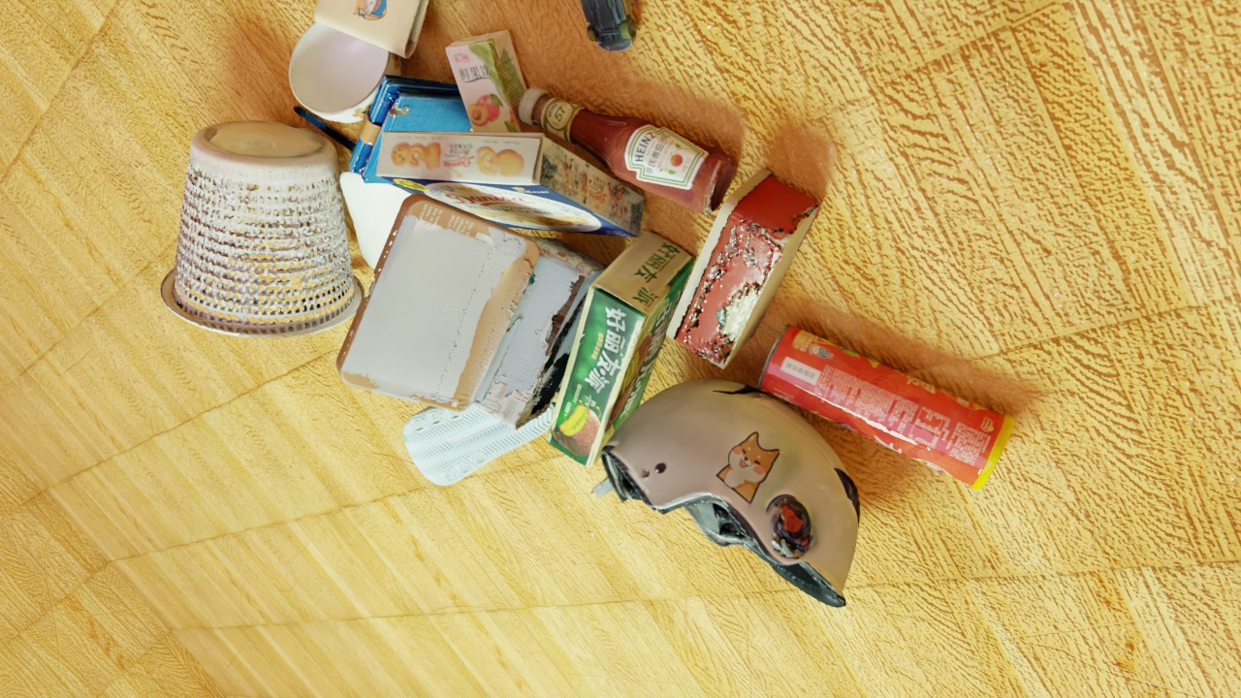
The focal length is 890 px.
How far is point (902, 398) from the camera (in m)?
0.772
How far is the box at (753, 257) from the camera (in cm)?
79.2
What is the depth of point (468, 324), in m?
0.775
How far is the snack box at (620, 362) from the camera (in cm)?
91.0
